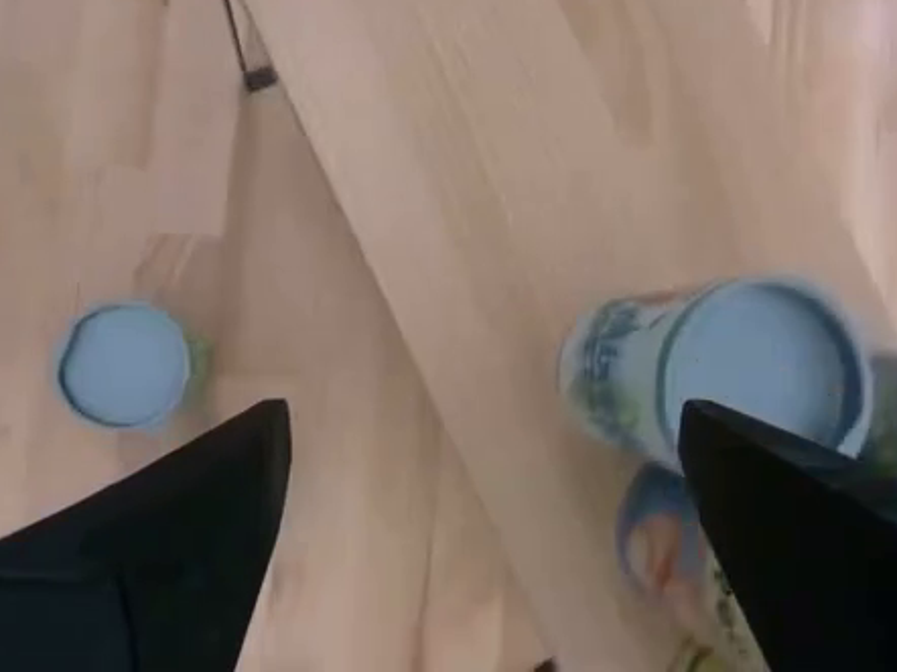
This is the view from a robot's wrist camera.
From the camera's view, which way, right or left, would the gripper need to slide to meet the grey lid seen at 124,350?
(A) left
(B) right
Answer: A
Does the can seen at 747,344 come after or before the image centre in a left-to-right scan?
(A) before
(B) after
Answer: B
If you trim the photo inward from its right edge, which gets cut off first, the can seen at 747,344 or the grey lid seen at 124,350?
(A) the grey lid
(B) the can
Answer: B
